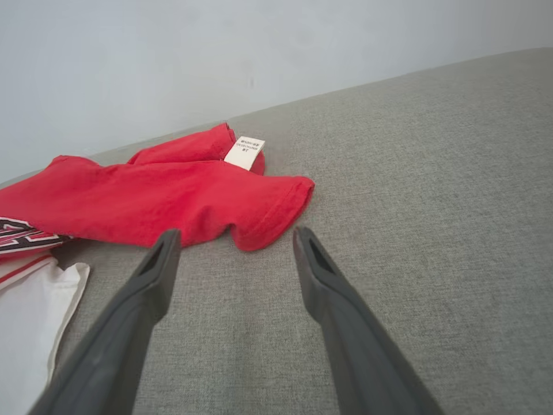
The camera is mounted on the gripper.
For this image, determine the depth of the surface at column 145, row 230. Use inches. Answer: 8.3 inches
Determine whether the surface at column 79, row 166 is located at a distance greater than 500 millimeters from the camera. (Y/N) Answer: N
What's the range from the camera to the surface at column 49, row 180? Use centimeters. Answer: 23.2 centimeters
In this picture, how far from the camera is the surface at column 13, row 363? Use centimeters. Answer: 17.2 centimeters
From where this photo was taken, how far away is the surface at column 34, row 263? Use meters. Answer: 0.215 meters
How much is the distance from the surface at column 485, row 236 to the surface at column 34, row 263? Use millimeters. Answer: 331 millimeters
